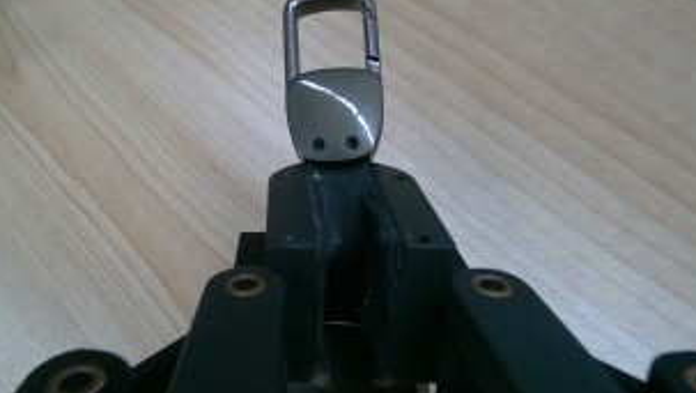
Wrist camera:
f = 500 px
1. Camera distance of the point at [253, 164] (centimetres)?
I'd estimate 17.4 centimetres.
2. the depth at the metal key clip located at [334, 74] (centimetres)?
9.1 centimetres.
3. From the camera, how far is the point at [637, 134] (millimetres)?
I'd say 175 millimetres.
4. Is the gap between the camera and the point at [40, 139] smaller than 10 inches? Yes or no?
yes
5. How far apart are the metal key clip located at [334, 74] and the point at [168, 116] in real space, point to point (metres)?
My estimate is 0.112 metres.
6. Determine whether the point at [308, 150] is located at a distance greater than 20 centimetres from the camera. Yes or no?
no
